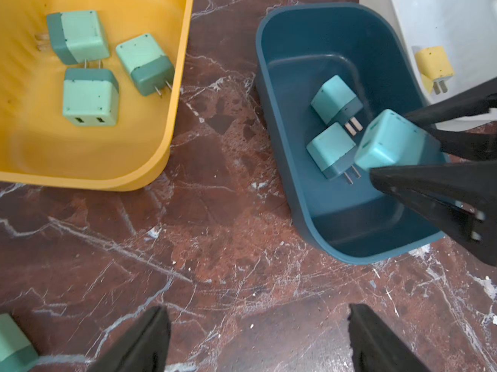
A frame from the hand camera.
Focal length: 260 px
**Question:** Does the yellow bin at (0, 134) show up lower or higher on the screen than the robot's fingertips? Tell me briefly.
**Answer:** The yellow bin at (0, 134) is higher in the 2D image.

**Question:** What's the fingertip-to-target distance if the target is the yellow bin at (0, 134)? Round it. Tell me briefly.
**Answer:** Around 27 cm to the yellow bin at (0, 134).

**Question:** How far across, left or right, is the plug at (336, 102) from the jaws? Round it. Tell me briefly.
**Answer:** Close to 8 cm right.

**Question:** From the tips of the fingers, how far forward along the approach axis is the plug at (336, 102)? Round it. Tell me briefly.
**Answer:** Roughly 21 cm.

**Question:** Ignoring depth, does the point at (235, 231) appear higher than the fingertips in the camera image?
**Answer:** Yes.

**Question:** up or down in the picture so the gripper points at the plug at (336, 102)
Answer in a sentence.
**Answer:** I'd say up.

